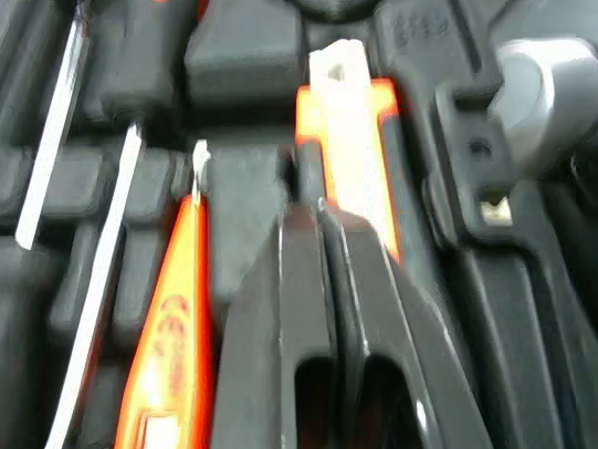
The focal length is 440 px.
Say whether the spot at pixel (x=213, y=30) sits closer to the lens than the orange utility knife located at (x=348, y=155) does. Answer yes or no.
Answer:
no
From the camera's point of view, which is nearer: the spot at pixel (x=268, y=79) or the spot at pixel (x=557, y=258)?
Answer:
the spot at pixel (x=557, y=258)
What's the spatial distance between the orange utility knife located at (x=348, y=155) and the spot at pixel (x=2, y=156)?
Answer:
approx. 0.093 m
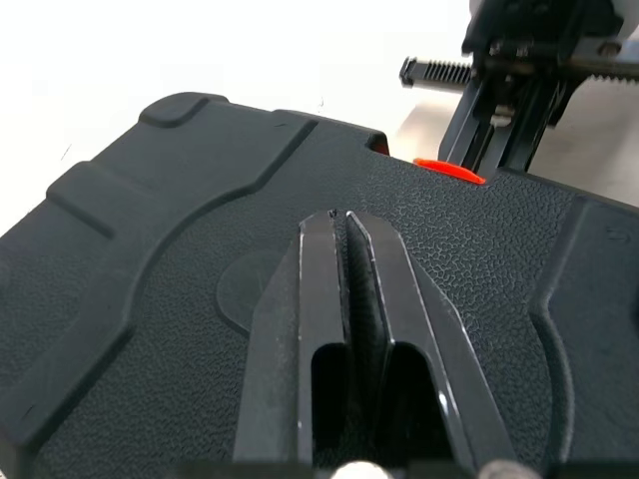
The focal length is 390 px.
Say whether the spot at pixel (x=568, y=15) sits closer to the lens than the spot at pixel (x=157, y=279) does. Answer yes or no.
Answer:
no
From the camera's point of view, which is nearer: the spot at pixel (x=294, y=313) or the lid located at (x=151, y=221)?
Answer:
the spot at pixel (x=294, y=313)
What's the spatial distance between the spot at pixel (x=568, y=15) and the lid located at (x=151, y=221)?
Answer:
approx. 0.160 m
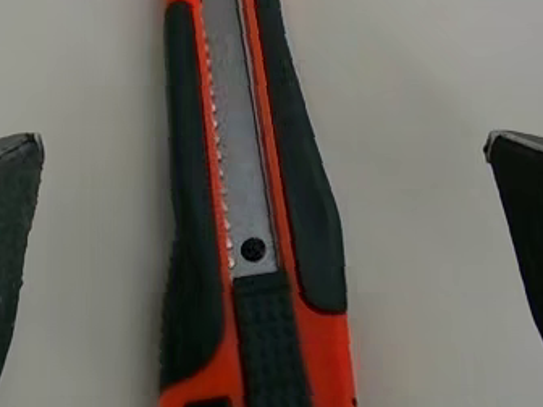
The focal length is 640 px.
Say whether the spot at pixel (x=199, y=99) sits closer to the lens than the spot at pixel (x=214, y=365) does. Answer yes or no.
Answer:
no
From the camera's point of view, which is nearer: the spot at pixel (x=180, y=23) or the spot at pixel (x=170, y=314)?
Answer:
the spot at pixel (x=170, y=314)
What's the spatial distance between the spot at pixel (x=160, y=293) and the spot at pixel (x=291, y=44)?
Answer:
approx. 0.074 m
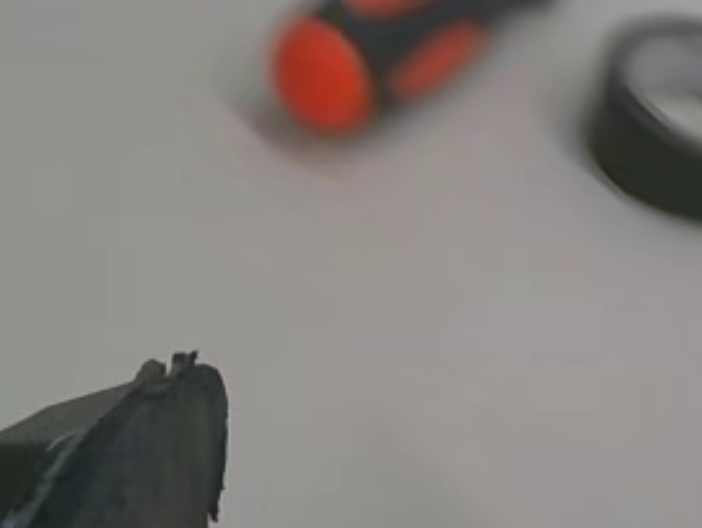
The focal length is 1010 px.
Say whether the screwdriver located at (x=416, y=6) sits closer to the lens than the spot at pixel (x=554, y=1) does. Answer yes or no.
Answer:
yes
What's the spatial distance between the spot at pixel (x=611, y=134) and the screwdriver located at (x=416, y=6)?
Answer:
approx. 0.045 m
